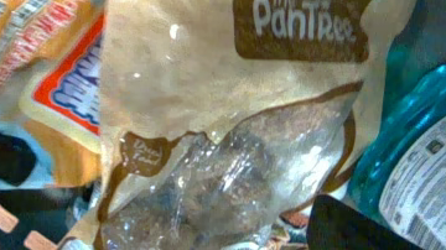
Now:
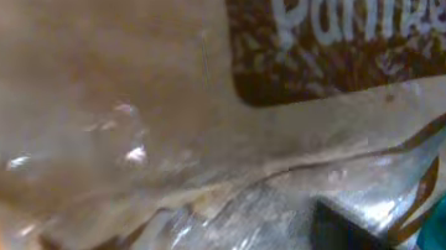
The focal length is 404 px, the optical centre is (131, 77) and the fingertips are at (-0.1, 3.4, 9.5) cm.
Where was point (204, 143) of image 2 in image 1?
[219, 74]
